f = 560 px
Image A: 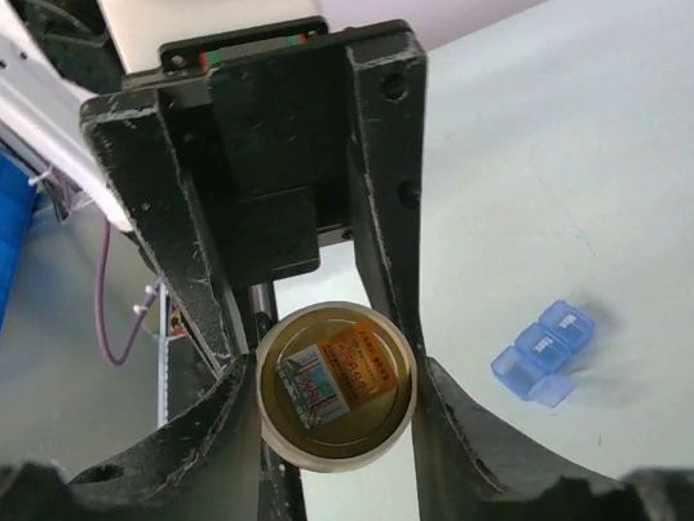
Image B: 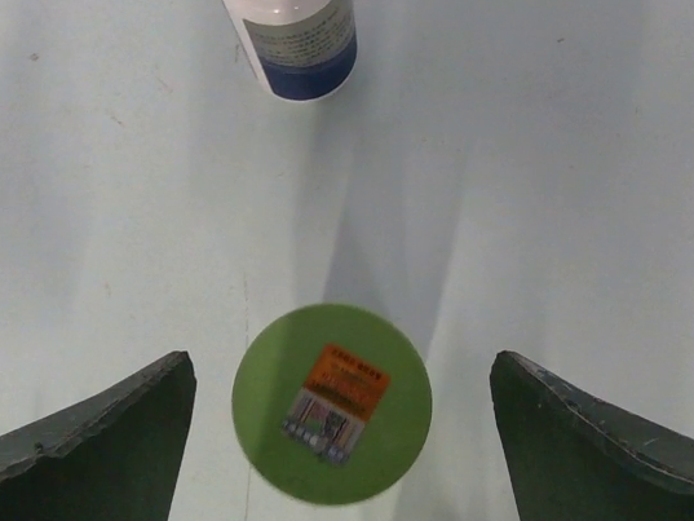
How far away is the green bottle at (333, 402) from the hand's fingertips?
0.018 metres
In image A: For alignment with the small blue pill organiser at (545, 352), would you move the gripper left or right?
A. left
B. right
B.
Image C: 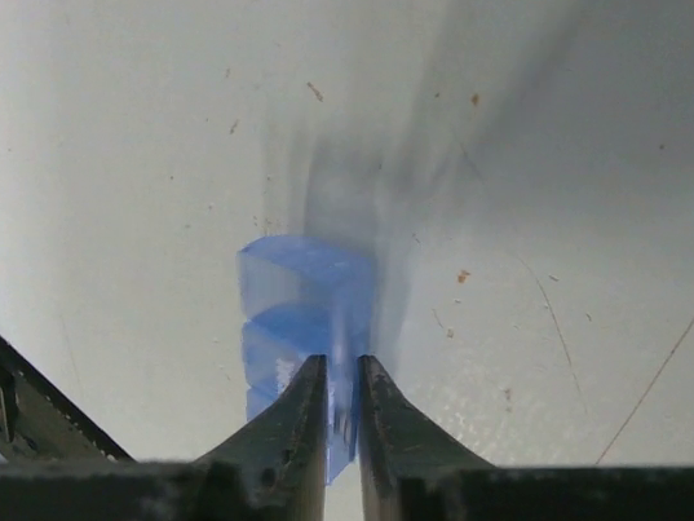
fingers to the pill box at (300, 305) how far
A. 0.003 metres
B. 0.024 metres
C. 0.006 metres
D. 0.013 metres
B.
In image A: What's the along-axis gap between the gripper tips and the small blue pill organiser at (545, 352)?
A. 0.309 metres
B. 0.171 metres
B.
